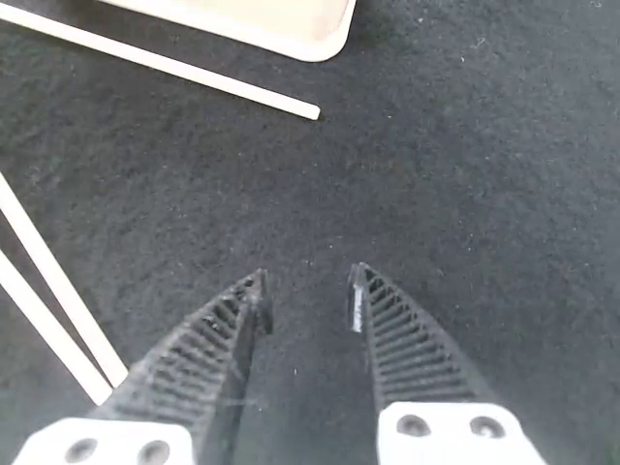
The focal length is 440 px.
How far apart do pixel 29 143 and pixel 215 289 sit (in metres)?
0.09

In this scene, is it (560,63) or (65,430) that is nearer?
(65,430)

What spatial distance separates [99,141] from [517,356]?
0.612 ft

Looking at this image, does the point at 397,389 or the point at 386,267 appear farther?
the point at 386,267

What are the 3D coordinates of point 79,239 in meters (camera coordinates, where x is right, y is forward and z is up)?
(-0.083, 0.164, -0.005)

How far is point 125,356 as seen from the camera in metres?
0.15

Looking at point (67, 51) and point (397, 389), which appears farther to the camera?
point (67, 51)

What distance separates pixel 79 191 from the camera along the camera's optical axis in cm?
16.9

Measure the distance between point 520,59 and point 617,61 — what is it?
5.5 centimetres

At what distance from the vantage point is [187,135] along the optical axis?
0.602 ft

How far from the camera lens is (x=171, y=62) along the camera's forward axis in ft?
0.63

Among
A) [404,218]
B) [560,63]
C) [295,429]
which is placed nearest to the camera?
[295,429]

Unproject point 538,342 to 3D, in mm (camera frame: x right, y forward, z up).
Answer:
(93, 176, -46)

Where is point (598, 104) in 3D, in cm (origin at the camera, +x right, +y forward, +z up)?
(14.5, 21.7, 6.0)

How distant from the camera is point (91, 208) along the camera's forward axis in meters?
0.17

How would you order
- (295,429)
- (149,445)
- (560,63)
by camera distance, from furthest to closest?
1. (560,63)
2. (295,429)
3. (149,445)

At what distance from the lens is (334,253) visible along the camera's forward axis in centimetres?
17.6

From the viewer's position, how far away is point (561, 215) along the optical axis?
19.5cm

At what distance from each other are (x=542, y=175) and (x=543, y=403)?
0.10 m

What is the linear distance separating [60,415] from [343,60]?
0.18 metres

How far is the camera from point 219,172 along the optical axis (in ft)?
0.59

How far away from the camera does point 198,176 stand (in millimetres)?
179

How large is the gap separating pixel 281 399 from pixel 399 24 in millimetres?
180
